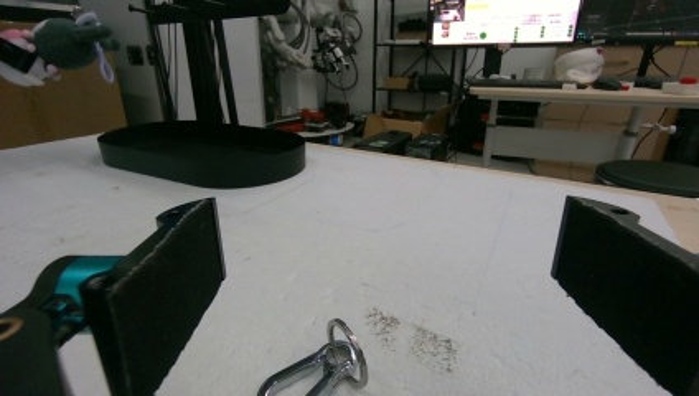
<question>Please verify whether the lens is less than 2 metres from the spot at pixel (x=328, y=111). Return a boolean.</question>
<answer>false</answer>
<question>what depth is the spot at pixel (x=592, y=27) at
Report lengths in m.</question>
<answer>approximately 1.45 metres</answer>
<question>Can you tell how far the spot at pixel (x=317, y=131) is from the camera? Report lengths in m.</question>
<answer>approximately 3.01 metres</answer>
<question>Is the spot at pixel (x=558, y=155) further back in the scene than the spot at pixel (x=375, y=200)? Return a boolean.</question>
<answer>true</answer>
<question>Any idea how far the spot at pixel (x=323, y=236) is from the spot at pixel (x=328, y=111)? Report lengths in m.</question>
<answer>approximately 3.13 metres</answer>
